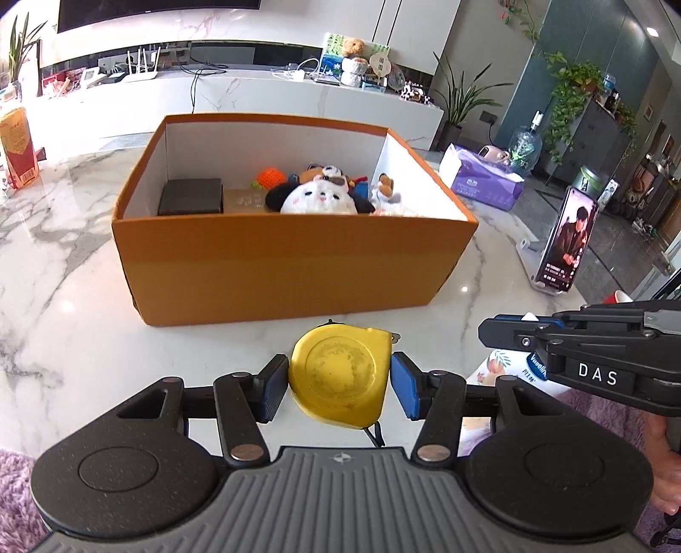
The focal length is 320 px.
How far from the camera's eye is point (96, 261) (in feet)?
0.90

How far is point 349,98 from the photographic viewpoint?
1.56 metres

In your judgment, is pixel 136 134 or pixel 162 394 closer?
pixel 162 394

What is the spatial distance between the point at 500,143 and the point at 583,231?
2425 mm

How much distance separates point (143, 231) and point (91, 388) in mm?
144

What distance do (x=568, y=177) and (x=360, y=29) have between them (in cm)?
228.6

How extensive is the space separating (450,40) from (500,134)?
97.4cm

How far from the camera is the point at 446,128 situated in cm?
188.6

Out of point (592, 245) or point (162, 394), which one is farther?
point (592, 245)

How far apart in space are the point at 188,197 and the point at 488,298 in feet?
1.28

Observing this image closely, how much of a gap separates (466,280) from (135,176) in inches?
15.41

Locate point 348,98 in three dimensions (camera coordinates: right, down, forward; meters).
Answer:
(0.045, -1.042, 1.561)

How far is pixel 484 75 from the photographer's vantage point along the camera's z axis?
1.78 m

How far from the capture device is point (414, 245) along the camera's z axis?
0.26 metres

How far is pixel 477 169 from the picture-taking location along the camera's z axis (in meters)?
0.54

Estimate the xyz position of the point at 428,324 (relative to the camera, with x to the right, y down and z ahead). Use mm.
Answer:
(93, 43, 328)

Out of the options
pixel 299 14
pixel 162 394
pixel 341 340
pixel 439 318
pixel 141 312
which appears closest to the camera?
pixel 162 394

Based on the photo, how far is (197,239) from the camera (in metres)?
0.20

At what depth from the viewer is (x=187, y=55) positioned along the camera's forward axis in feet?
4.24

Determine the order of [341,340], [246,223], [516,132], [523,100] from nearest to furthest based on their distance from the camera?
[341,340], [246,223], [523,100], [516,132]

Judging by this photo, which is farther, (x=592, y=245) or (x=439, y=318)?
(x=592, y=245)

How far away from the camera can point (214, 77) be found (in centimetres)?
127.7

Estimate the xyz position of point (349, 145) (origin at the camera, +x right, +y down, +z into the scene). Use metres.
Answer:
(0.012, -0.187, 0.401)
